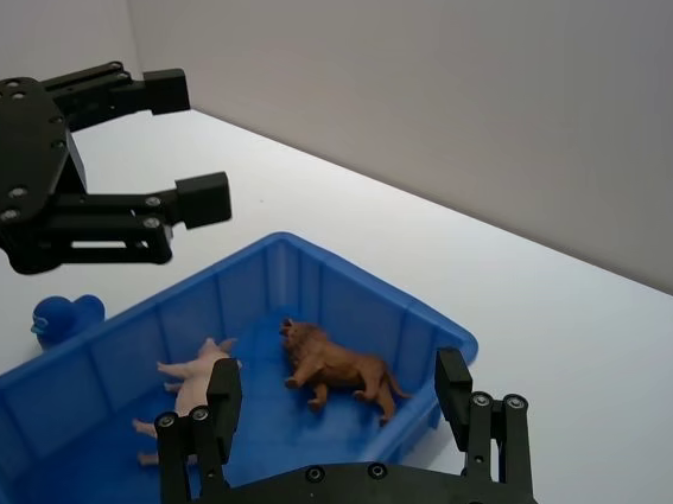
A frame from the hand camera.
Operator: Between the small toy @ x=65, y=316 and the surface at x=617, y=18, how much farther out is the latter?
Robot: Estimated 54 mm.
Operator: Between the surface at x=408, y=61 and the surface at x=277, y=145, how much farther out is the latter?
Robot: Estimated 148 mm.
Operator: Between the surface at x=547, y=484 and the surface at x=202, y=72, how much farther out is the latter?
Robot: Estimated 433 mm.
Operator: Tell me the distance between the camera and the surface at x=5, y=266.
Robot: Close to 429 mm.
Operator: depth from camera for the surface at x=642, y=174
Robot: About 423 mm.
Operator: I'd like to know the distance between the surface at x=5, y=266 and the surface at x=408, y=61.
Robot: Just about 457 mm.
Operator: For the log: distance between the surface at x=277, y=145 and the small toy @ x=65, y=316?
Robot: Looks like 397 mm.
